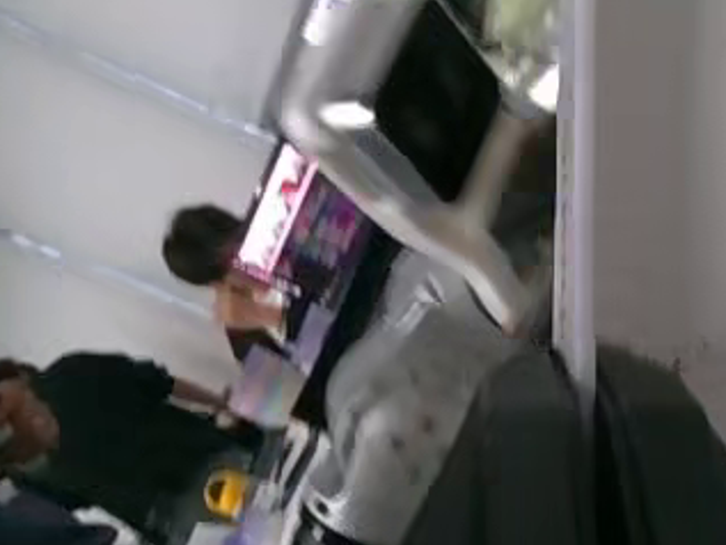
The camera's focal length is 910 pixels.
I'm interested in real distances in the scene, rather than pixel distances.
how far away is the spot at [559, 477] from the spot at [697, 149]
2.5 in.
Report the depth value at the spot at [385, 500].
11.9 in.
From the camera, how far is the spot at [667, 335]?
4.3 in.
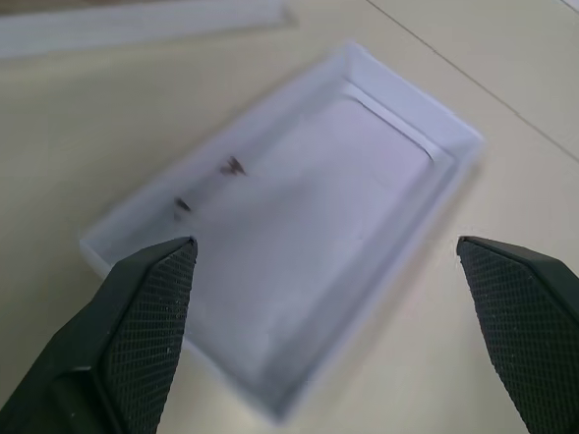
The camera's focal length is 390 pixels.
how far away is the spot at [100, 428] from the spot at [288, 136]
7.5 in.
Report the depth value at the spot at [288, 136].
9.0 in.
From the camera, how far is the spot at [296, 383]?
6.1 in.
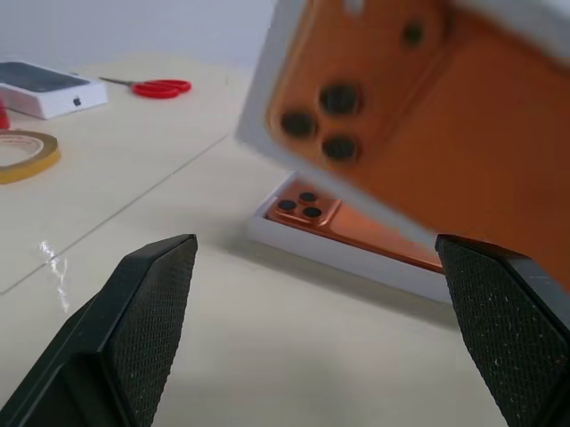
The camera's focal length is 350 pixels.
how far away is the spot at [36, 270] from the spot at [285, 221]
6.3 in.
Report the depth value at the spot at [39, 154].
13.0 in.
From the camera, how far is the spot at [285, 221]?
9.6 in.
